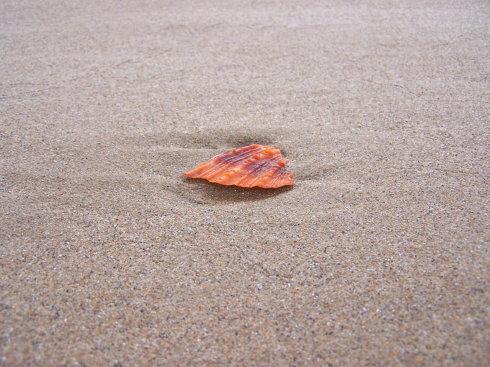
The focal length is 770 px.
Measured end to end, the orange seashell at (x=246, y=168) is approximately 4 centimeters.
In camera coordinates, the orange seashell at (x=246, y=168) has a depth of 29 centimeters.
